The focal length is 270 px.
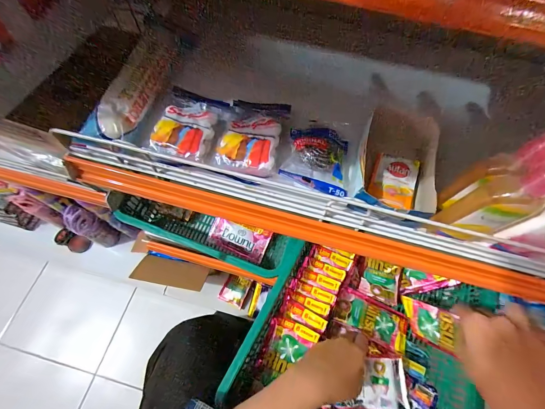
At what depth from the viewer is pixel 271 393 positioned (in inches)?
11.94

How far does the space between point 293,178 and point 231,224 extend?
0.258 m

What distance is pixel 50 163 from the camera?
0.401 meters

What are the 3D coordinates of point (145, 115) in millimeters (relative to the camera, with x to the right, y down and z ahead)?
(-146, -103, 313)

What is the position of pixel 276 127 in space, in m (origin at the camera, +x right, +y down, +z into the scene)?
(0.005, -0.088, 0.310)

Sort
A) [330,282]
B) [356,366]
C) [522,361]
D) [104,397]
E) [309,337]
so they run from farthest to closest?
[104,397] → [330,282] → [309,337] → [356,366] → [522,361]

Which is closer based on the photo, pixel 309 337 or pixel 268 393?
pixel 268 393

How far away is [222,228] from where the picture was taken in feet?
1.723

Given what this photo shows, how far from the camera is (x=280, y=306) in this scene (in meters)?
0.420

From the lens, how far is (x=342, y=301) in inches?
18.88

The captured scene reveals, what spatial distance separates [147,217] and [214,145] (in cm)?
29.2

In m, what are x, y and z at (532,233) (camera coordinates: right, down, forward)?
(0.232, 0.026, 0.240)

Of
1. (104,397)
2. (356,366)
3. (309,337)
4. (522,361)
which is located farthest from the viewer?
(104,397)

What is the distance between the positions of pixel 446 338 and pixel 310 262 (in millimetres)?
211

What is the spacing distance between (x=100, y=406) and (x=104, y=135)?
4.562 ft

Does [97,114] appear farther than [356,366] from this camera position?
No

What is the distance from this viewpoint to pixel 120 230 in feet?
2.488

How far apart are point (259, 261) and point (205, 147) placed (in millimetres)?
278

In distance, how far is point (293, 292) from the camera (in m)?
0.432

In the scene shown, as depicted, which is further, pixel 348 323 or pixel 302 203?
pixel 348 323

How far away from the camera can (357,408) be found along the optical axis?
376 mm

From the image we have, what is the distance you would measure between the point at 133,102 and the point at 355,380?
425 mm

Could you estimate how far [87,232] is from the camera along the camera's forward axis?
2.265 feet
